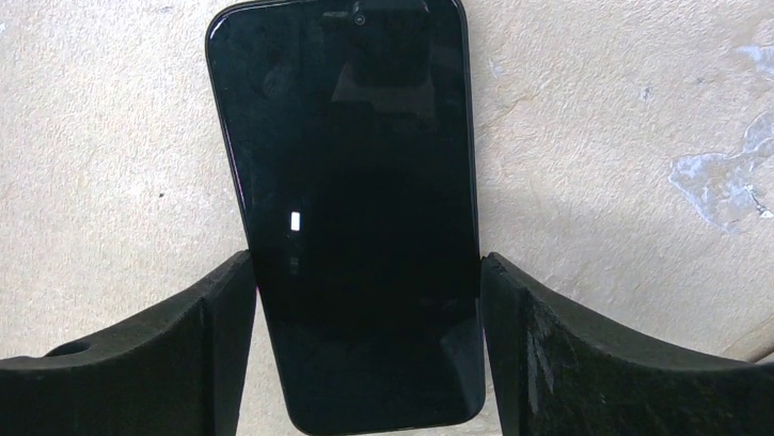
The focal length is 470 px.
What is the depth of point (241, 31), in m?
0.124
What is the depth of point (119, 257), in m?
0.166
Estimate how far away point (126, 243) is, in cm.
16.4
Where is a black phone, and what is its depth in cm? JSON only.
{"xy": [338, 65], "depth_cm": 12.6}
